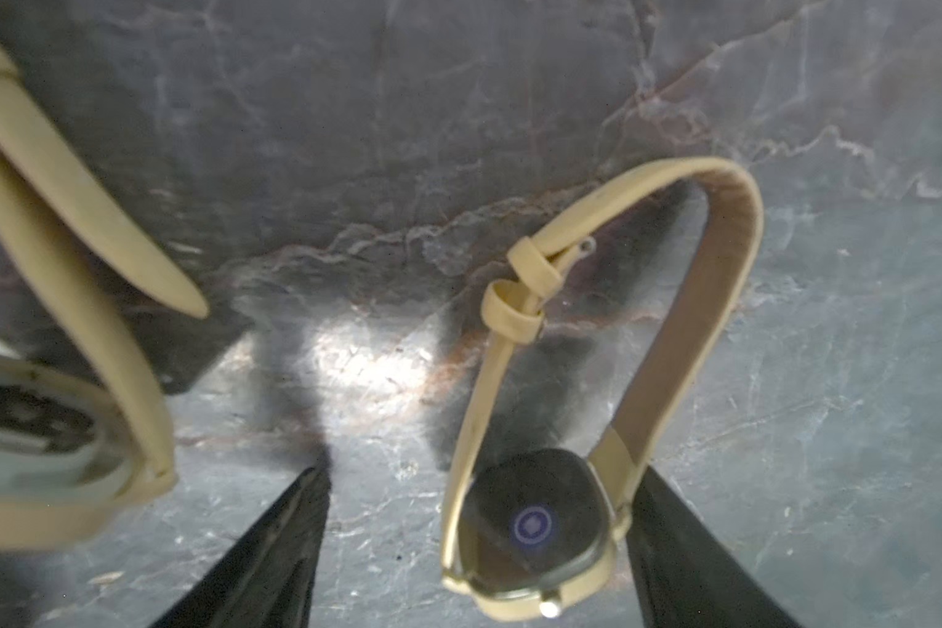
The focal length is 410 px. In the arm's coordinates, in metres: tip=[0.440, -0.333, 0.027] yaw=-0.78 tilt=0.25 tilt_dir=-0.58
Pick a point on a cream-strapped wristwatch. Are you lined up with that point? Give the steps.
Cream-strapped wristwatch: pixel (531, 530)
Spot straight below the gripper: (474, 492)
Gap right in the picture ≈ 0.011 m
Gap up in the picture ≈ -0.001 m
Picture right, in the arm's axes = (cos(yaw), sin(yaw)) = (cos(-0.78), sin(-0.78)) = (0.711, -0.703)
Picture up, in the arm's axes = (-sin(yaw), cos(yaw)) = (0.703, 0.711)
Move = gap right · picture right + gap up · picture up = 0.011 · (0.711, -0.703) + (-0.001) · (0.703, 0.711) = (0.007, -0.008) m
Goal = tip + move = (0.440, -0.333) + (0.007, -0.008) = (0.447, -0.341) m
Distance to move = √(0.007² + (-0.008)²) = 0.011 m
Lined up (within 0.02 m)? 0.011 < 0.02, so yes
